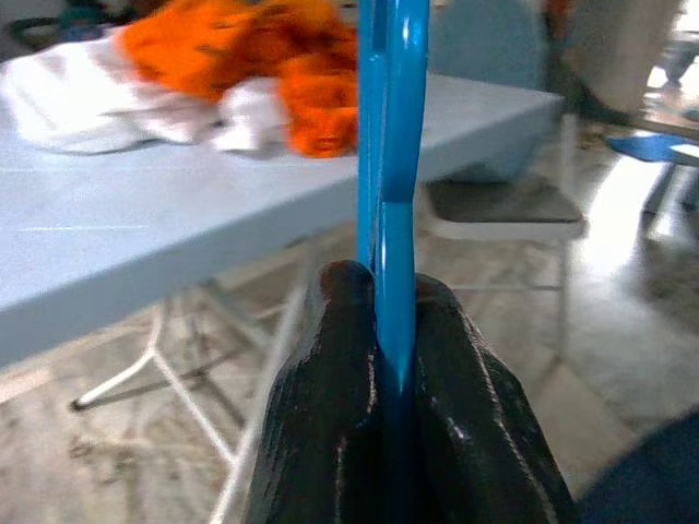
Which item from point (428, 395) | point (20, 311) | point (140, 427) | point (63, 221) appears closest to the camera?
point (428, 395)

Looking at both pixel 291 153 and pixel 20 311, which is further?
pixel 291 153

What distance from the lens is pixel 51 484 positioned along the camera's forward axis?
0.897 meters

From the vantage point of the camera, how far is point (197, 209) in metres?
0.337

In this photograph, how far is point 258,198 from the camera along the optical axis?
1.140 feet

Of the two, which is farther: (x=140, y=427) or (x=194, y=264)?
(x=140, y=427)

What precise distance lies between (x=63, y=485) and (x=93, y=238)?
857mm

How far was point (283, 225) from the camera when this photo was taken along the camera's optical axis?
339 millimetres

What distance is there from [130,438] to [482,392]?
3.655ft

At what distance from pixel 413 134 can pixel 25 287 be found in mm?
278

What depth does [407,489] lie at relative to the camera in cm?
6.3

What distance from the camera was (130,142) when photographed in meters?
0.428

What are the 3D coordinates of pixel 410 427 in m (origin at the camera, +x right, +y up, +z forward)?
(0.008, -0.024, 0.065)

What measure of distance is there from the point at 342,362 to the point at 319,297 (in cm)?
1.9

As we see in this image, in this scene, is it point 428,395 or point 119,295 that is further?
point 119,295

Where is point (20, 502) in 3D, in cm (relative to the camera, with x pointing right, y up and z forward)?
(-65.0, -47.4, 87.0)

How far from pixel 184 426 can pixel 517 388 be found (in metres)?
1.080

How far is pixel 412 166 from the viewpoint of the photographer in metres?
0.072

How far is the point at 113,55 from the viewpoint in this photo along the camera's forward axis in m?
0.438

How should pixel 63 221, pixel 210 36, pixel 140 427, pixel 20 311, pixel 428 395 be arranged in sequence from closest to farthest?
pixel 428 395 < pixel 20 311 < pixel 63 221 < pixel 210 36 < pixel 140 427

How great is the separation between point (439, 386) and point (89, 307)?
0.268 metres

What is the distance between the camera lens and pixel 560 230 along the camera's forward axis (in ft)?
3.149

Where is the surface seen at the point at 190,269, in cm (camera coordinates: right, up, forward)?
(-10.9, -0.6, 29.8)
